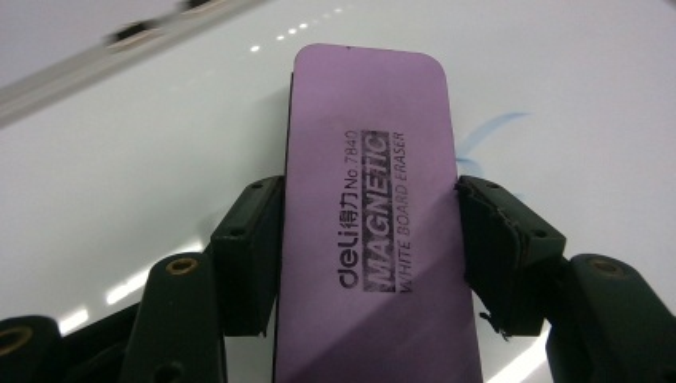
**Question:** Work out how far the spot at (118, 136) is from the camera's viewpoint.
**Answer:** approximately 5.3 inches

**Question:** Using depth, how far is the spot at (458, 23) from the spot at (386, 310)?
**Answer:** approximately 5.5 inches

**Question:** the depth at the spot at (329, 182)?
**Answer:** approximately 3.5 inches

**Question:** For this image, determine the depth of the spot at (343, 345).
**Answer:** approximately 3.0 inches

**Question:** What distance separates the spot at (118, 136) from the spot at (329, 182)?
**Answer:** approximately 3.9 inches

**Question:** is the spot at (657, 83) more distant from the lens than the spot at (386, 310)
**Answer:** yes

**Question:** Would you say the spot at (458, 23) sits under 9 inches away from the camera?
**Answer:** yes

